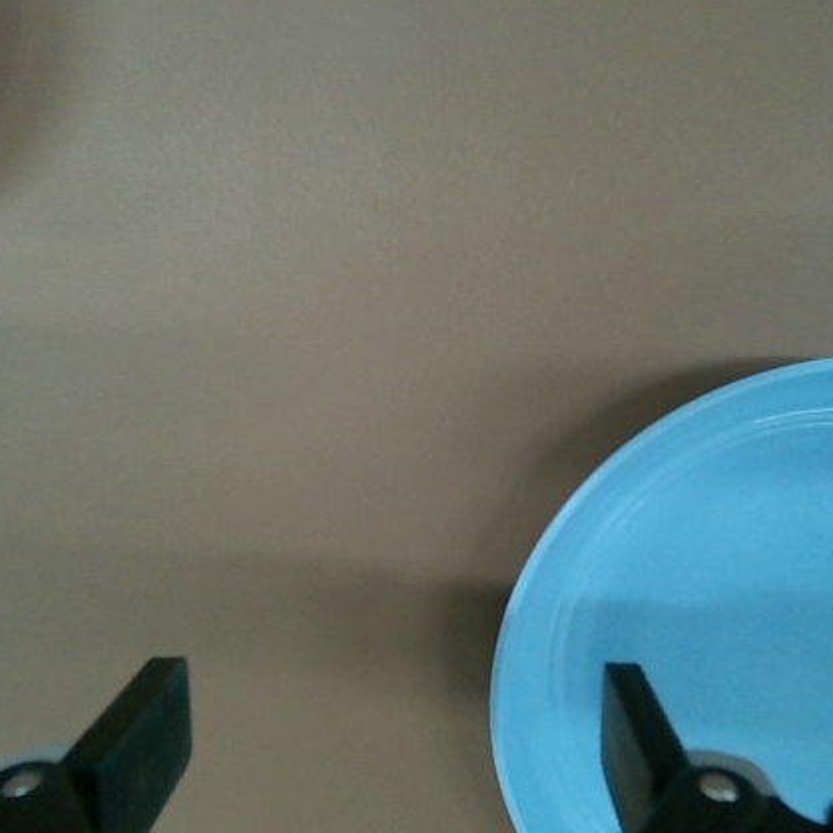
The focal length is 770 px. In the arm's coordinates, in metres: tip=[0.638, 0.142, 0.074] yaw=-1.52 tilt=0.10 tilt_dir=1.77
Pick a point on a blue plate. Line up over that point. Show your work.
Blue plate: pixel (806, 582)
Spot straight below the gripper: (439, 568)
Offset right in the image: about 0.108 m
Offset up in the image: about -0.001 m
Image right, in the arm's axes = (cos(yaw), sin(yaw)) = (cos(-1.52), sin(-1.52)) = (0.051, -0.999)
Image up, in the arm's axes = (-sin(yaw), cos(yaw)) = (0.999, 0.051)
Move = offset right * image right + offset up * image up = 0.108 * (0.051, -0.999) + (-0.001) * (0.999, 0.051) = (0.005, -0.108) m
New position = tip + move = (0.638, 0.142) + (0.005, -0.108) = (0.643, 0.034) m
Length of the move = sqrt(0.005^2 + (-0.108)^2) = 0.108 m
Lined up to begin with (within 0.02 m)? 0.108 >= 0.02, so no
